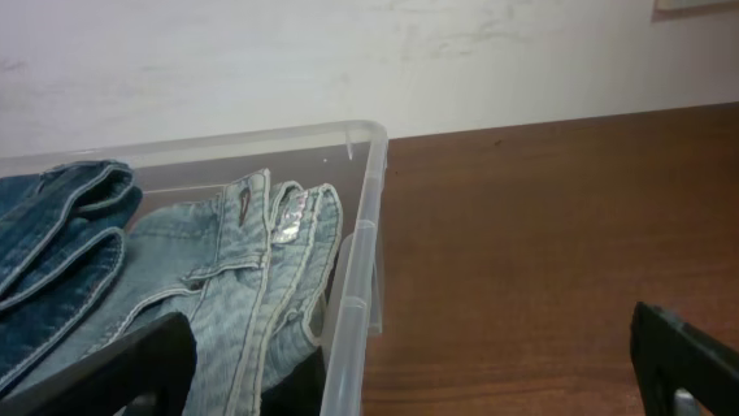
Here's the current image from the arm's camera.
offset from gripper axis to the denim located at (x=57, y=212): left by 19.7 cm and down by 4.7 cm
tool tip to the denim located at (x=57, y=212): 24.6 cm
